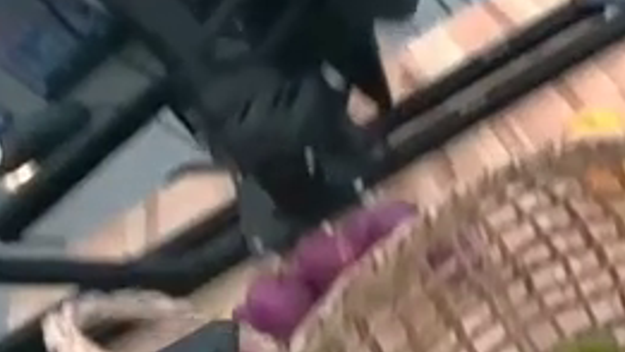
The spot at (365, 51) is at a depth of 51.2 cm.
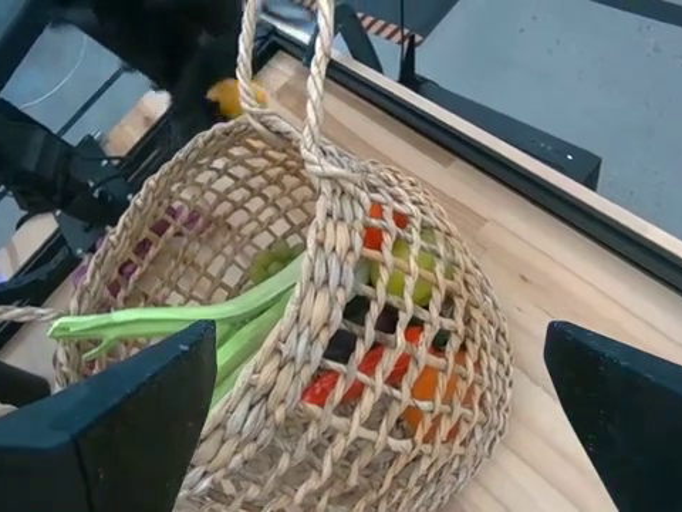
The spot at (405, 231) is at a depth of 29.6 cm.
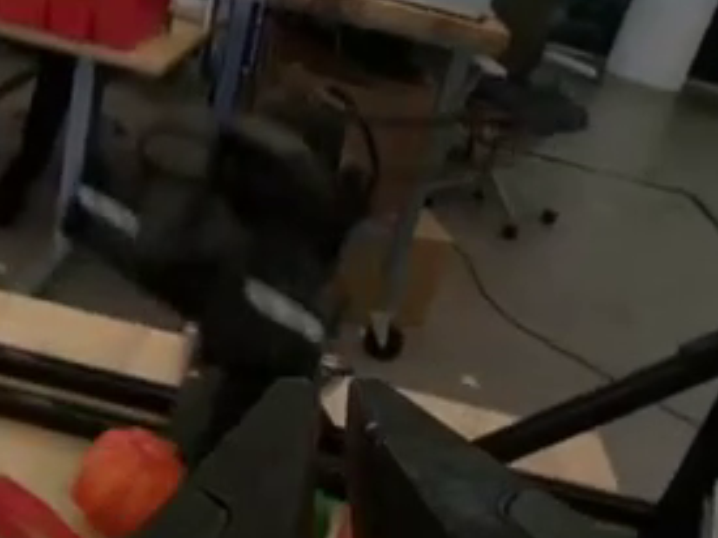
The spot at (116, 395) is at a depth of 72.3 cm.
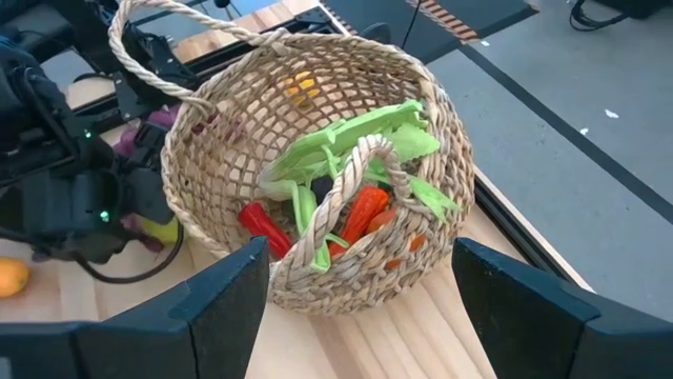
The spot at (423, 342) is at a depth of 39.7 cm.
